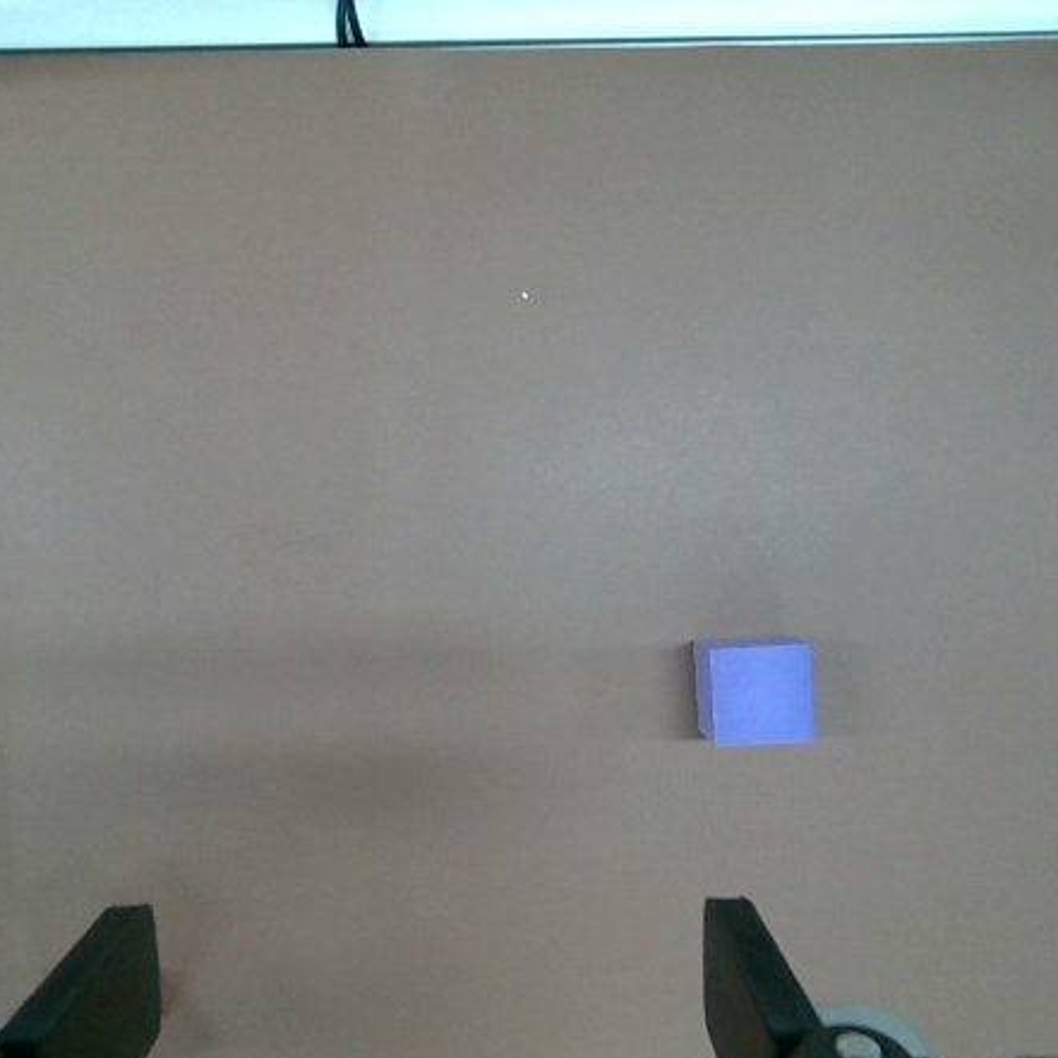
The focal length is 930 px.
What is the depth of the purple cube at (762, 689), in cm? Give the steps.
Actual size: about 6.8 cm
Edges: (696, 694), (811, 687)
Apparent size = sqrt((811 - 696)^2 + (694 - 687)^2) = 115 px
Distance = focal length * actual size / apparent size = 930 * 6.8 / 115 = 55.0 cm
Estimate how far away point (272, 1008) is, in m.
0.64
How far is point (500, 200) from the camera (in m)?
0.60
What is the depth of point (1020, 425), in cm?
59.7
